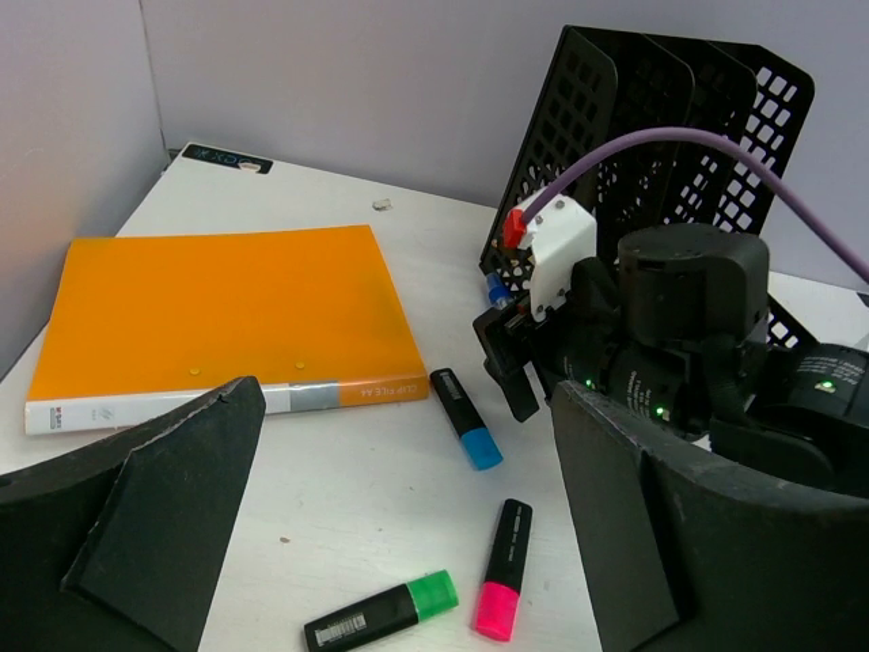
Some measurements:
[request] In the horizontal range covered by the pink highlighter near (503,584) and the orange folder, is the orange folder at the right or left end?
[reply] left
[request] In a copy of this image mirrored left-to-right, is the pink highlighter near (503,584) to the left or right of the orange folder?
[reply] left
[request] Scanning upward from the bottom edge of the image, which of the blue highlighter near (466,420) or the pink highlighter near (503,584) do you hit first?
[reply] the pink highlighter
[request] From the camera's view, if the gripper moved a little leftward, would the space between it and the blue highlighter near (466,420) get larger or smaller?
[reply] larger
